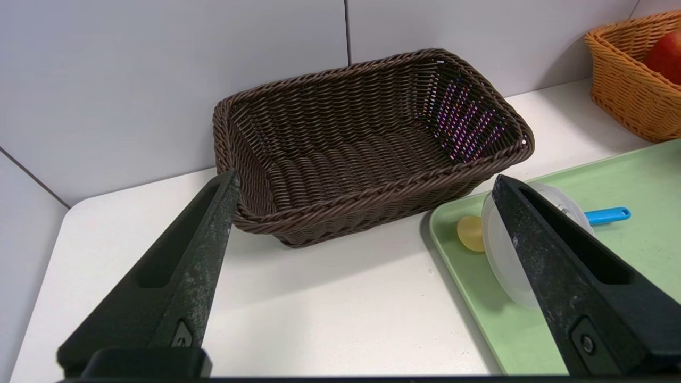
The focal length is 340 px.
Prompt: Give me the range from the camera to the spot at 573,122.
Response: 18.8 inches

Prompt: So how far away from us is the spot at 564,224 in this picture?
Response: 3.6 inches

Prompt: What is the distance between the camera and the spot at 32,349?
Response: 13.2 inches

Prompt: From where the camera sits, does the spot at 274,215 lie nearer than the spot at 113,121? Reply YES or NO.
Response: YES

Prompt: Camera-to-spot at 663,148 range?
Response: 16.5 inches

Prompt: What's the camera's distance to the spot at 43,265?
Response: 15.6 inches

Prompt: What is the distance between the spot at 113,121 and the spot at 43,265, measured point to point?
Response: 7.4 inches

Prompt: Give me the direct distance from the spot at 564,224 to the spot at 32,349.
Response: 18.1 inches

